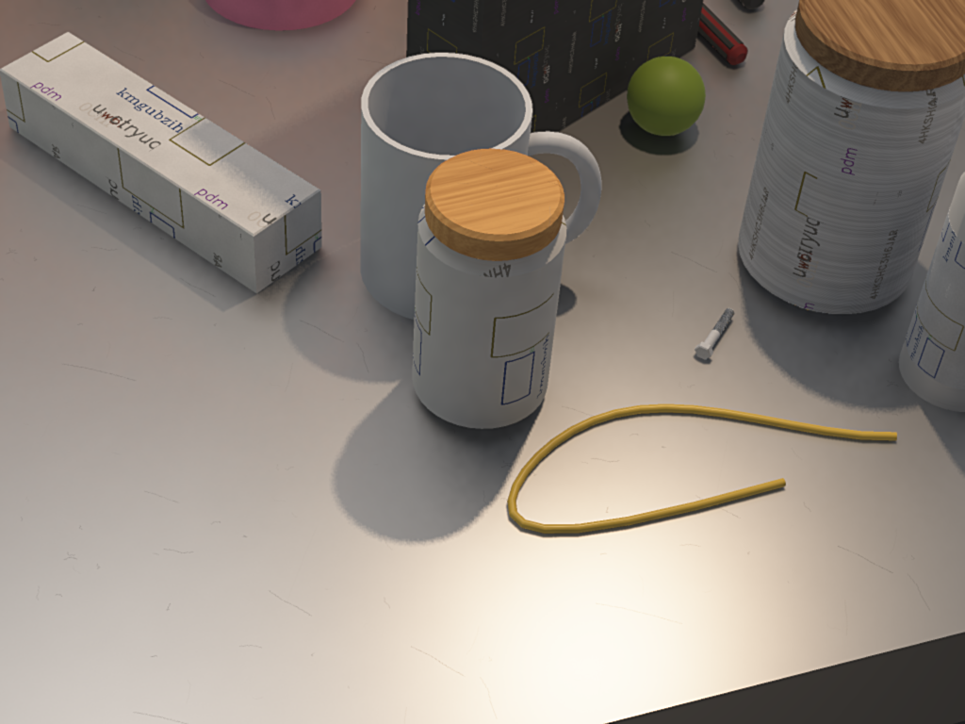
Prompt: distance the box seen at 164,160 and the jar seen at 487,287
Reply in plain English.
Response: Around 21.6 centimetres.

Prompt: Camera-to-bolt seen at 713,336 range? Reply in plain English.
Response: The camera is 82.7 centimetres from the bolt seen at 713,336.

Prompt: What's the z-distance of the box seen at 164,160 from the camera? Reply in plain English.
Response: The camera is 84.3 centimetres from the box seen at 164,160.

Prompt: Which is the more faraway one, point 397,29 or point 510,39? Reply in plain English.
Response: Point 397,29 is farther.

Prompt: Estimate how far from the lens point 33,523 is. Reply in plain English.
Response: Point 33,523 sits about 73.4 centimetres away.

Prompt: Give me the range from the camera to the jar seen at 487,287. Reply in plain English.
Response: Approximately 71.3 centimetres.

